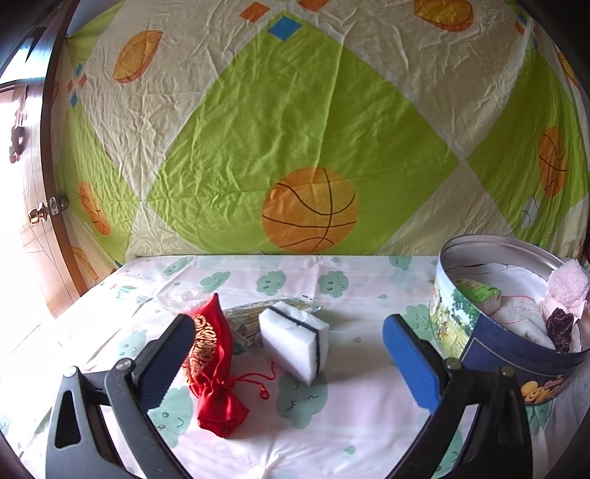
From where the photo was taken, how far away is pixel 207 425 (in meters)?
0.121

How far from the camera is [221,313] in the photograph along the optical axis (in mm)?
196

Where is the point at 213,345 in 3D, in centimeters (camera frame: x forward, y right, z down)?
(16.4, -6.1, 7.6)

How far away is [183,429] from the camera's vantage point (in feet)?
0.420

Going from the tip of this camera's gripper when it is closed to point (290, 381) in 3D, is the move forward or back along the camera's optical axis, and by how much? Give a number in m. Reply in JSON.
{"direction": "forward", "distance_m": 0.046}

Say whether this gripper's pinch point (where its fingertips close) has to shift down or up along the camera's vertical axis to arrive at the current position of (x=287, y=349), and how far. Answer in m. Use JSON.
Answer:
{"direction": "down", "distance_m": 0.043}

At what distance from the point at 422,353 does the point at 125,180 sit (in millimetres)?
514

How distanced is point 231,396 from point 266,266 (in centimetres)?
25.6

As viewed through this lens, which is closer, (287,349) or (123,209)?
(287,349)

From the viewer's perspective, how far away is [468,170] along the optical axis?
0.259m

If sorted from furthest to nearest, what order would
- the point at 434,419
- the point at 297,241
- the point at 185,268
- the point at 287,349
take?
1. the point at 185,268
2. the point at 297,241
3. the point at 287,349
4. the point at 434,419

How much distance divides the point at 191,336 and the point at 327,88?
1.019 feet

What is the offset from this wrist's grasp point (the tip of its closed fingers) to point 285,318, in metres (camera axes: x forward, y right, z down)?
(0.044, -0.002, 0.018)

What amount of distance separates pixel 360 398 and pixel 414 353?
0.367 feet

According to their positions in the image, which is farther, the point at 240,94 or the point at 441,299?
the point at 240,94

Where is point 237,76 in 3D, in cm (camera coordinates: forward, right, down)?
(24.6, -7.4, -25.4)

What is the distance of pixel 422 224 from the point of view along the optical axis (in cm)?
32.9

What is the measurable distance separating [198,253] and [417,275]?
0.401 meters

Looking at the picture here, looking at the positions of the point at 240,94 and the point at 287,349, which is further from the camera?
the point at 240,94

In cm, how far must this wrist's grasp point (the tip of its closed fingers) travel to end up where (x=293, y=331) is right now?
3.9

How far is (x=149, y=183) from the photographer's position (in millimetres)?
350

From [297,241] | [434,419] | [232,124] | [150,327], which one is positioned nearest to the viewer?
[434,419]

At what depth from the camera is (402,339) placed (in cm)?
8.6

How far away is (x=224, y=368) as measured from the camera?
0.506 feet

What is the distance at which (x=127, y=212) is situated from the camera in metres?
0.397

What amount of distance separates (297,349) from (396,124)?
0.966 feet

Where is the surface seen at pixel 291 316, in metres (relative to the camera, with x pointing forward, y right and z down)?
(0.178, 0.003, 0.052)
